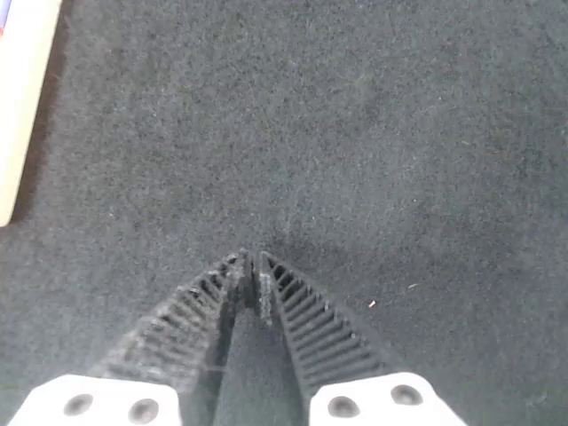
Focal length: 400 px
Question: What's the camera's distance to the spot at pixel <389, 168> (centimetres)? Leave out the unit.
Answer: 14.5

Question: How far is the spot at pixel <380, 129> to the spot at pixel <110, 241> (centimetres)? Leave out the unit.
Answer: 10.2

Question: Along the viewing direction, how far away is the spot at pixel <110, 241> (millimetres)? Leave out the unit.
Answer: 137

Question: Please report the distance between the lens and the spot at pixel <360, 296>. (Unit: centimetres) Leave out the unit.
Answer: 14.1

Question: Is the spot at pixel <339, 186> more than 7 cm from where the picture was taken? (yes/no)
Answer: Yes.

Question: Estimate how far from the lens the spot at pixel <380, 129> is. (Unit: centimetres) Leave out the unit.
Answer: 14.6

